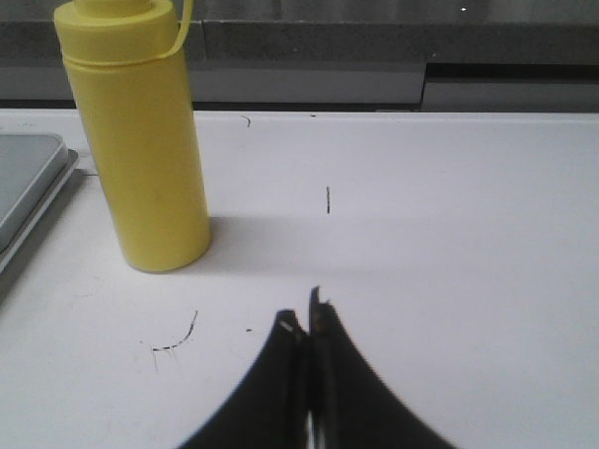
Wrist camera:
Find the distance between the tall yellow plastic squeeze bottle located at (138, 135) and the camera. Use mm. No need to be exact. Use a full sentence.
The tall yellow plastic squeeze bottle located at (138, 135) lies at roughly 262 mm from the camera.
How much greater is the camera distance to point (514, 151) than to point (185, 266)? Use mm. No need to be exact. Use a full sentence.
Seen from the camera, point (514, 151) lies further off than point (185, 266) by about 121 mm.
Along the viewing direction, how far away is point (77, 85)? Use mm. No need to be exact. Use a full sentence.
From the viewpoint of this photo, point (77, 85) is 250 mm away.
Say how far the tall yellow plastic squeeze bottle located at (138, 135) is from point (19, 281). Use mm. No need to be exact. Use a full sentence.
A straight line from the tall yellow plastic squeeze bottle located at (138, 135) to point (19, 281) would be 144 mm long.
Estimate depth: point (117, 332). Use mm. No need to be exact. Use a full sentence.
The estimated depth of point (117, 332) from the camera is 290 mm.
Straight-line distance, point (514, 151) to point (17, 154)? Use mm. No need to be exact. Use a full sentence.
The vector from point (514, 151) to point (17, 154) has a length of 428 mm.
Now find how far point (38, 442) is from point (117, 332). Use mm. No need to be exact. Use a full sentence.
The direct distance between point (117, 332) and point (38, 442) works out to 69 mm.
